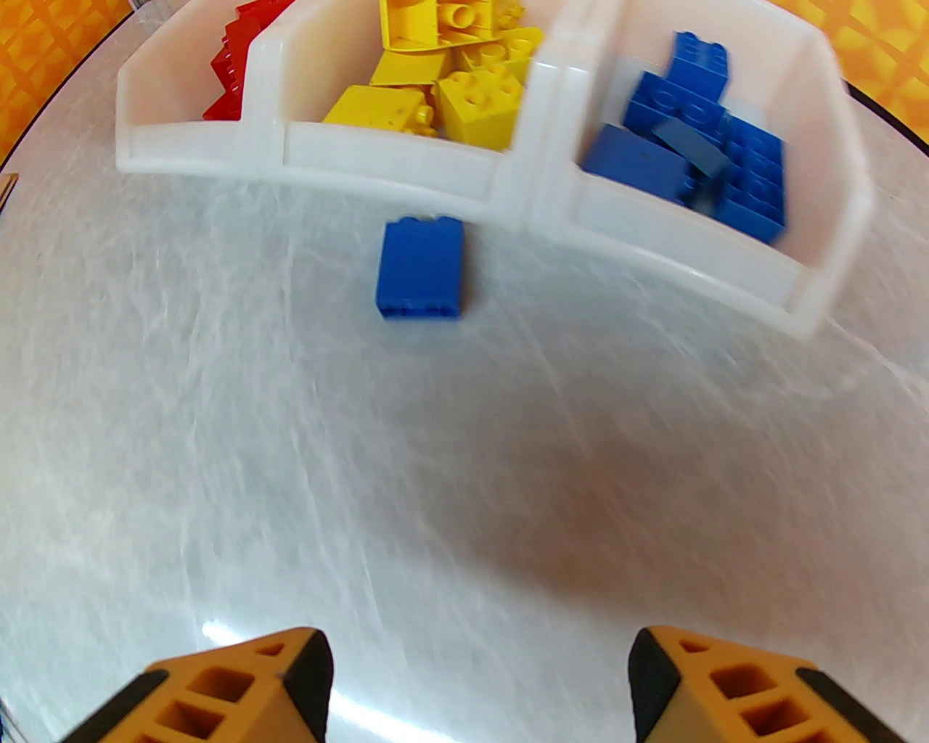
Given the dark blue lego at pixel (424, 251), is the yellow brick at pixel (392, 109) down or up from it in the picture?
Up.
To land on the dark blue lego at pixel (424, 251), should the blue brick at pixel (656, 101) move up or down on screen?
Down.
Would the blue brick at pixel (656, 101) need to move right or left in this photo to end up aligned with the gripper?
Left.
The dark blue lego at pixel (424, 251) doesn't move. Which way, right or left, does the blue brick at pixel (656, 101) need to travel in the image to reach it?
Left.
